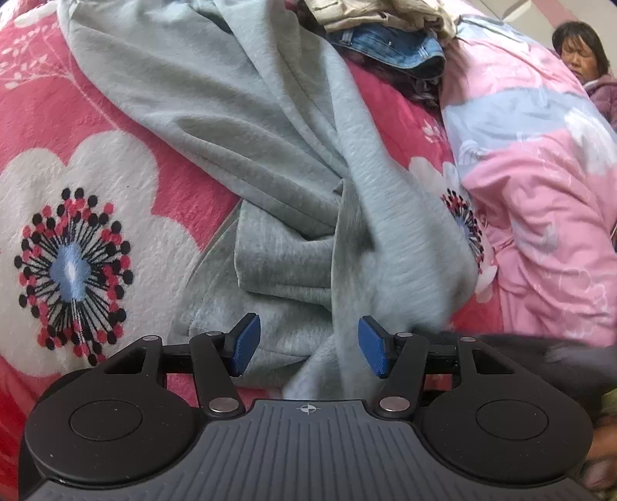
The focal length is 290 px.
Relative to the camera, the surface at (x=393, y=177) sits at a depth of 254 mm.
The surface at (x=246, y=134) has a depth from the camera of 244 mm.
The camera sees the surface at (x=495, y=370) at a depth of 71 mm.
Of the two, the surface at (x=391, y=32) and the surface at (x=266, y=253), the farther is the surface at (x=391, y=32).
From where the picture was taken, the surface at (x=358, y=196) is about 262 mm away.
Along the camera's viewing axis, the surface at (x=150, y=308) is 188 mm out.
